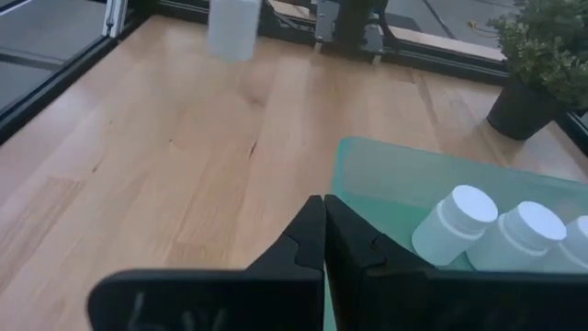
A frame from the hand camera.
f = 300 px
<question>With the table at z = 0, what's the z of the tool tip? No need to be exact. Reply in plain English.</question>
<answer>I'd estimate 14 cm.</answer>
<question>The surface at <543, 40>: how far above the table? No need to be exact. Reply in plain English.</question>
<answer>Its height is 14 cm.</answer>
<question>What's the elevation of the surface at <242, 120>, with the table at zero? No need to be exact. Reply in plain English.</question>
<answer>Its height is 0 cm.</answer>
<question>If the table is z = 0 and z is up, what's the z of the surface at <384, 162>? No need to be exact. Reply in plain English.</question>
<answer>Its height is 5 cm.</answer>
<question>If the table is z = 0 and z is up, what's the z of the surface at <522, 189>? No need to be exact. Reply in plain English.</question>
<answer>Its height is 5 cm.</answer>
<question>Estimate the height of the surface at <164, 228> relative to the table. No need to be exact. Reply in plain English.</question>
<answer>Its height is 0 cm.</answer>
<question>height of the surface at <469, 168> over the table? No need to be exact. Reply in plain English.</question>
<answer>Its height is 6 cm.</answer>
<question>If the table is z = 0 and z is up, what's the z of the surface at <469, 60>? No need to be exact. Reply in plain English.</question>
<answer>It's 2 cm up.</answer>
